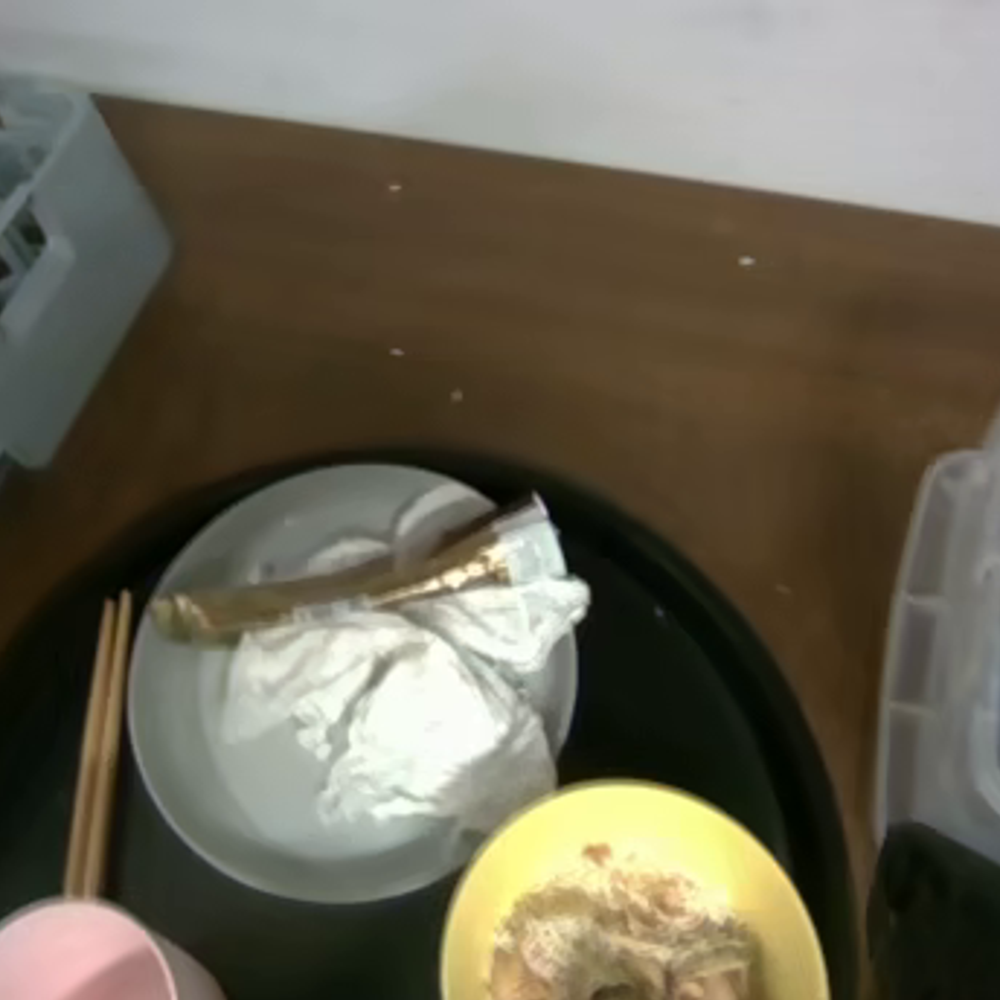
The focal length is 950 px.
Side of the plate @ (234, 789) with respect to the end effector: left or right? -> left
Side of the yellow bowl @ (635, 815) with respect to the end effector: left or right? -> right
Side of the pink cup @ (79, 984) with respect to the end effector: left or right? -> left
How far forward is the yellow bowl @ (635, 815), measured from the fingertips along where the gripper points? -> 18.7 centimetres
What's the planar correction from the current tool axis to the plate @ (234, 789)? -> 7.6 centimetres to the left / 18.9 centimetres down
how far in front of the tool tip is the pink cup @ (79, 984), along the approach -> 14.7 centimetres
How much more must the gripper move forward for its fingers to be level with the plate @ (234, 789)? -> 23.4 centimetres
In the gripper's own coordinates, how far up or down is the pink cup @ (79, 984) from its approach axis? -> 19.8 centimetres down
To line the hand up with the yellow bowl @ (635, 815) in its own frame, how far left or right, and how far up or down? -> 7.6 centimetres to the right / 16.0 centimetres down
